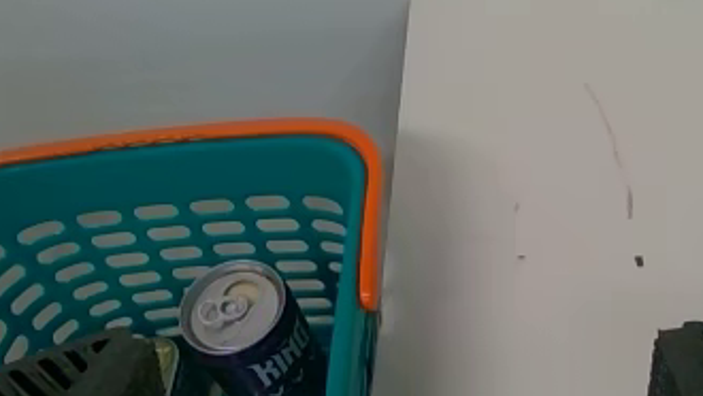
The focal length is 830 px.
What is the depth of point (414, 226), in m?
0.439
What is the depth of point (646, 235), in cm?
41.7
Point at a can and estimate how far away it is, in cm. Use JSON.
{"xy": [241, 320], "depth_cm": 40.6}
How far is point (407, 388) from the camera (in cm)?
38.8
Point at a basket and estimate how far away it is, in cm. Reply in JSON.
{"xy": [1, 256], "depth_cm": 47.7}
